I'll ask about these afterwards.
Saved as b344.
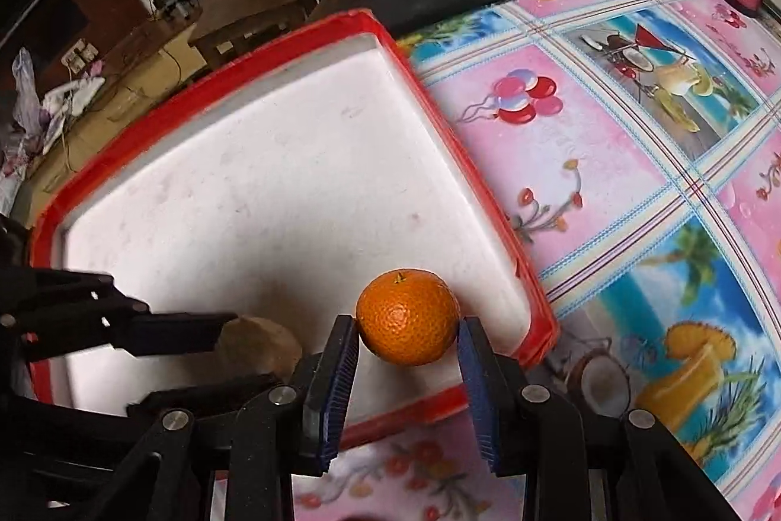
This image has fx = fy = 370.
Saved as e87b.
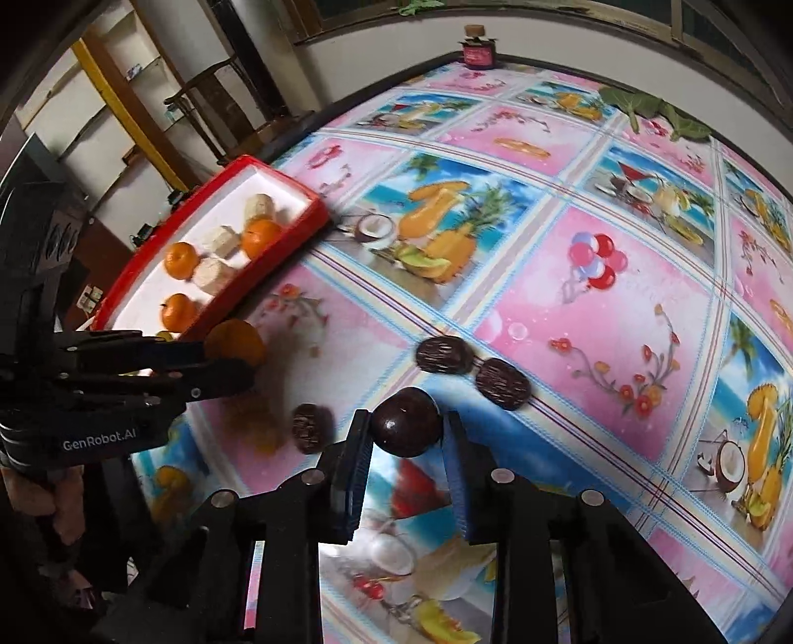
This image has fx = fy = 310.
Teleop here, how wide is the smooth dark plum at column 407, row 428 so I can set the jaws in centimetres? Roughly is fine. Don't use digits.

Three centimetres

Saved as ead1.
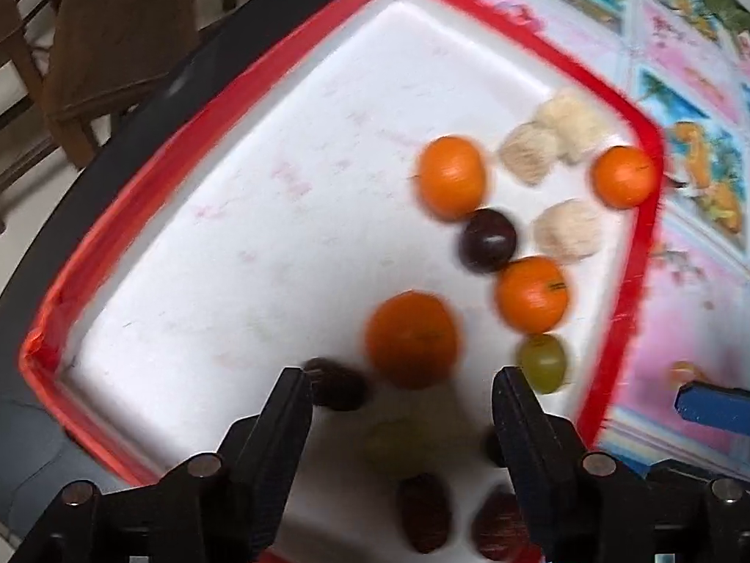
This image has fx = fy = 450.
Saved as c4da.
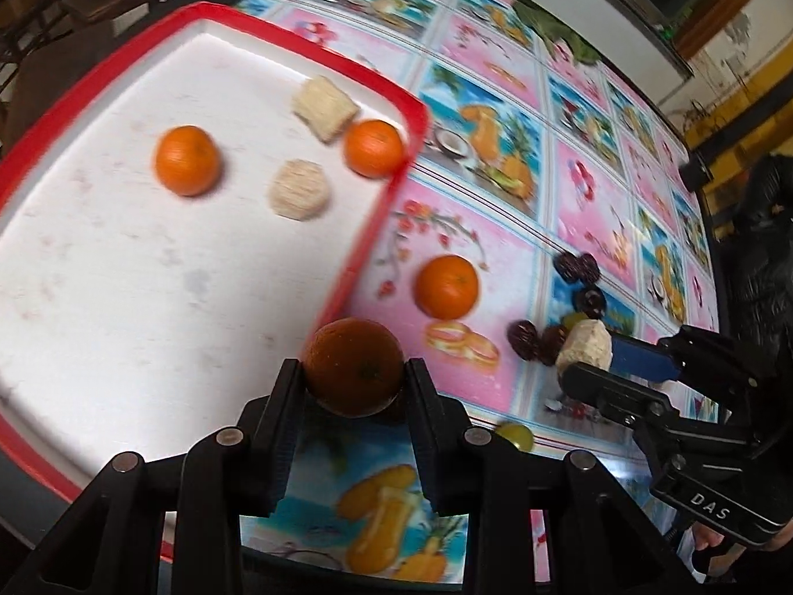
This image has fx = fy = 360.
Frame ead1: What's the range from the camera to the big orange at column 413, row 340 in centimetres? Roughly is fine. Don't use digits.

Fifteen centimetres

